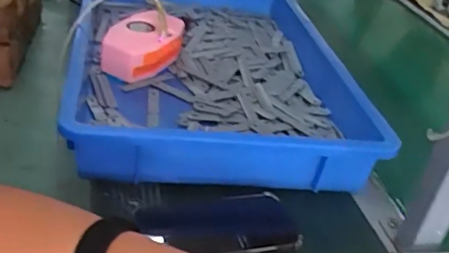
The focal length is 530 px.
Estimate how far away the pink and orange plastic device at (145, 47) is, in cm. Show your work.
Edge pixels: (101, 45), (181, 45)
Physical span ≈ 12.5 cm
Span in the image = 181 - 101 = 80 px
Distance = focal length · physical span / span in the image = 530 · 12.5 / 80 = 82.8 cm
